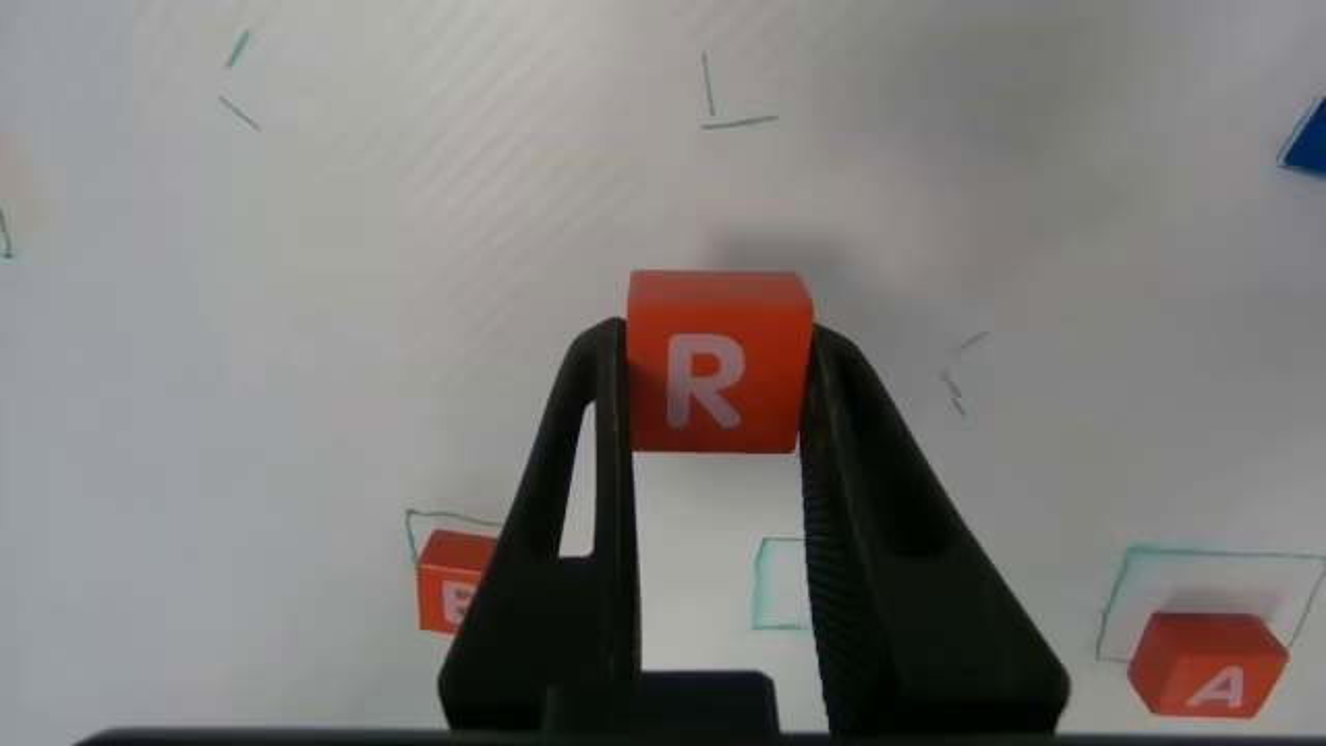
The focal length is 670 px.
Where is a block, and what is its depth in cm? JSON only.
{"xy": [719, 324], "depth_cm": 10.4}
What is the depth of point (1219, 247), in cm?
15.2
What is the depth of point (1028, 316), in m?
0.16
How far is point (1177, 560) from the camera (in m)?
0.19
